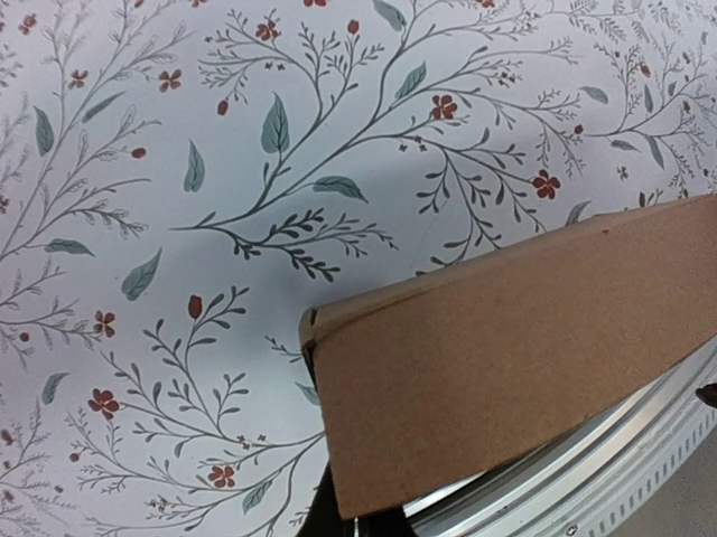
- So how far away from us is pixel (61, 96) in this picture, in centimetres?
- The depth is 16.1 cm.
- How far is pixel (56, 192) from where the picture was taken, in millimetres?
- About 164 mm from the camera.
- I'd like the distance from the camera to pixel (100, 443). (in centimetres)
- It's 17.0 cm away.
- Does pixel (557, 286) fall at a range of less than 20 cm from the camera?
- yes
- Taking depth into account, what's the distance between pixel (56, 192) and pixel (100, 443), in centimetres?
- It comes to 14.4 cm.
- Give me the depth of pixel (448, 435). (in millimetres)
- Roughly 65 mm from the viewpoint.
